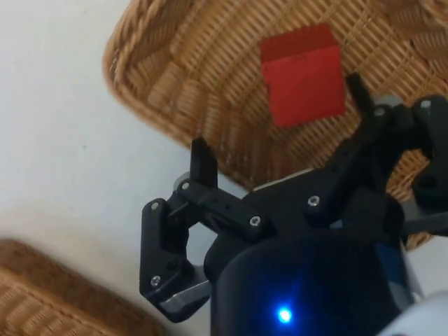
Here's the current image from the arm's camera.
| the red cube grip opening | 5 centimeters |
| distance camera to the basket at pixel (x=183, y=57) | 33 centimeters |
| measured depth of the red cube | 26 centimeters |
